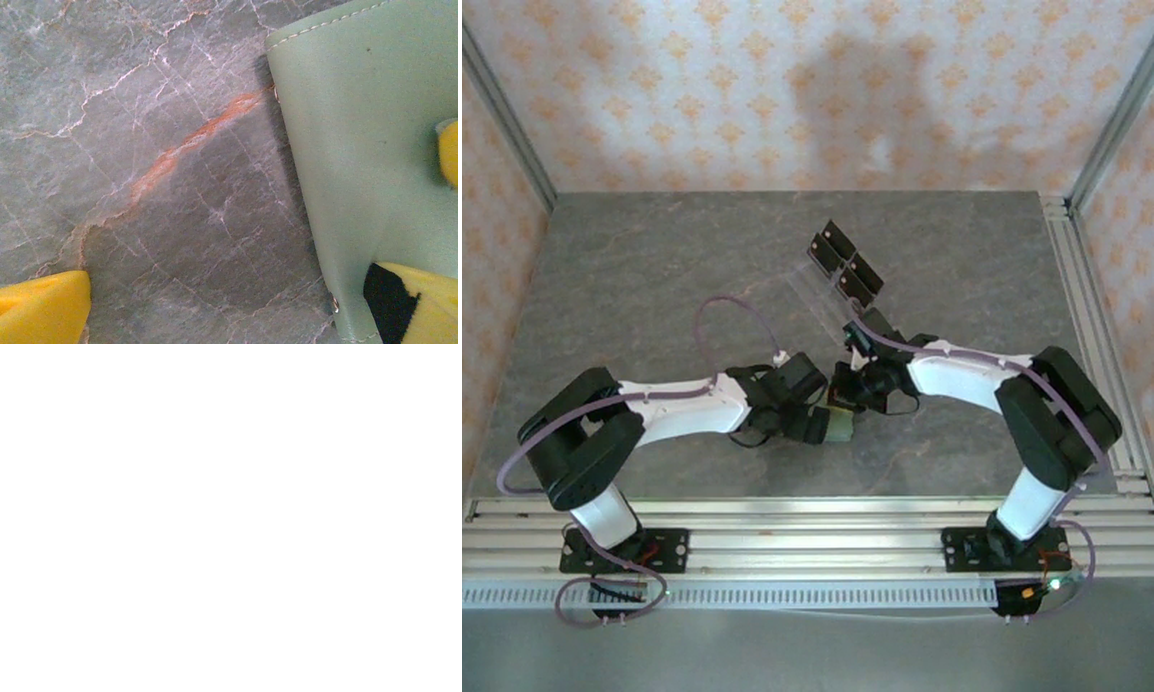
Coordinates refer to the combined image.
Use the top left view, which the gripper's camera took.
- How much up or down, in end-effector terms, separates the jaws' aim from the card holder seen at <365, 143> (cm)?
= 4.5 up
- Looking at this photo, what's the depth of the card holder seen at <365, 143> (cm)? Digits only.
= 8.0
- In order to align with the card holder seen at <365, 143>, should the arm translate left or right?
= right
